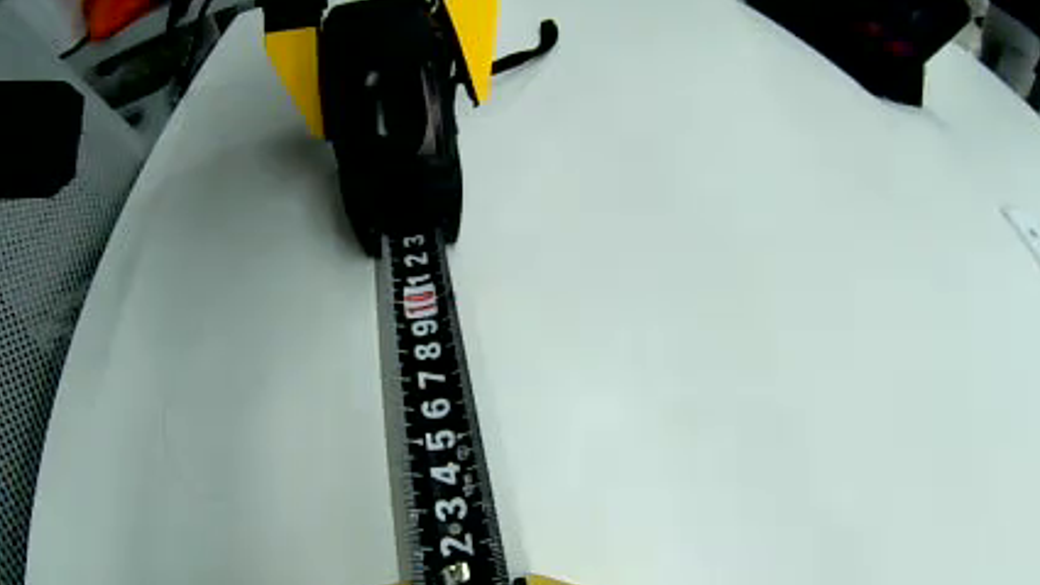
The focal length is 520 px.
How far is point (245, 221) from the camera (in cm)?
21.9
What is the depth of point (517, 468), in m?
0.15
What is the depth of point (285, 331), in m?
0.18
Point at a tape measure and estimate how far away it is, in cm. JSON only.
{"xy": [453, 554], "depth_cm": 11.9}
